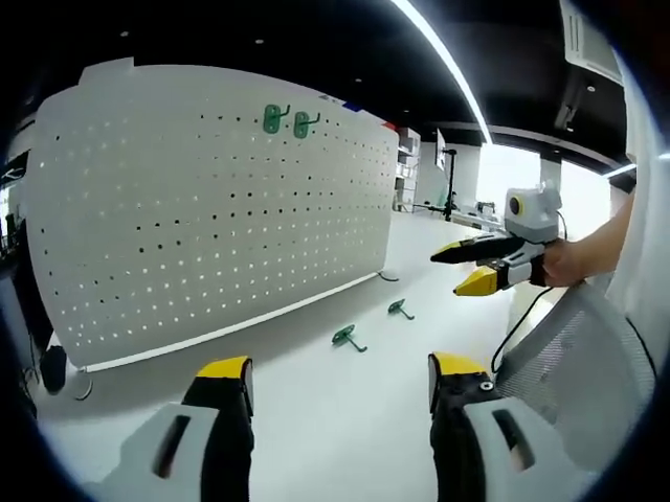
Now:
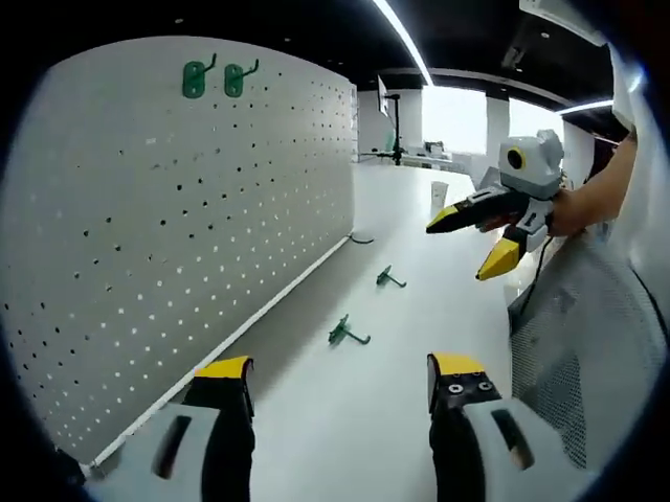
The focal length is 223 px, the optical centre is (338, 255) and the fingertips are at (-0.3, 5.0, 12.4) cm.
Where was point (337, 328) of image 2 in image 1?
[341, 332]
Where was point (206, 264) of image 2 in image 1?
[239, 258]
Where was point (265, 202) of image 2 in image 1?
[300, 225]
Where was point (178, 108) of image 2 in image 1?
[256, 138]
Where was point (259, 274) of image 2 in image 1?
[279, 282]
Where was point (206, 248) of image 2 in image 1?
[242, 247]
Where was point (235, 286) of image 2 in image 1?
[257, 284]
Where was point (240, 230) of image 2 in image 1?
[273, 242]
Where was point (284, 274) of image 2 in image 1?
[302, 289]
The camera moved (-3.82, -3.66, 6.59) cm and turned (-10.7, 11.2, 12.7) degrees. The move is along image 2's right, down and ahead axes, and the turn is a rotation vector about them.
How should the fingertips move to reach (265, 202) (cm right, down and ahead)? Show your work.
Same point in image 1: (300, 225)
Lens distortion: too large to triangulate
Depth by eye ≈ 27.1 cm
Right of the camera ≈ -9.5 cm
Down from the camera ≈ -6.9 cm
From the fingertips = (right, down, depth) - fingertips = (-9.5, -6.9, 27.1) - (-0.3, 5.0, 12.4) = (-9.2, -11.9, 14.7) cm
Would closing now pinch that exact spot? no
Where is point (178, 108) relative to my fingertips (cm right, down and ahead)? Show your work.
Same point in image 1: (256, 138)
Lens distortion: too large to triangulate
Depth by eye ≈ 13.0 cm
Right of the camera ≈ -14.9 cm
Down from the camera ≈ -13.7 cm
From the fingertips = (right, down, depth) - fingertips = (-14.9, -13.7, 13.0) - (-0.3, 5.0, 12.4) = (-14.6, -18.7, 0.6) cm
Would closing now pinch that exact spot? no
